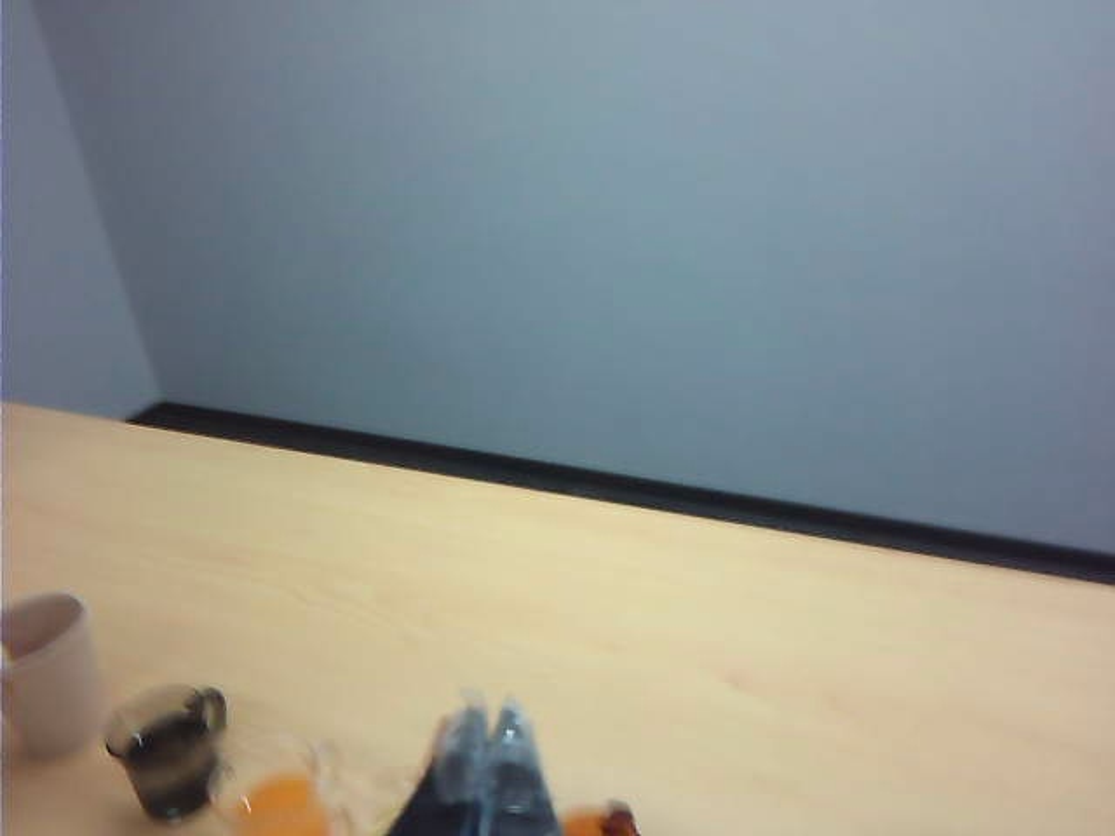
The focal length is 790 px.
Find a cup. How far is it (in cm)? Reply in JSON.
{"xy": [56, 704], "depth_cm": 52.9}
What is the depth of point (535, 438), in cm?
210.8
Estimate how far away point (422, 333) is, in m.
2.054
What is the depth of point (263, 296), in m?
2.172
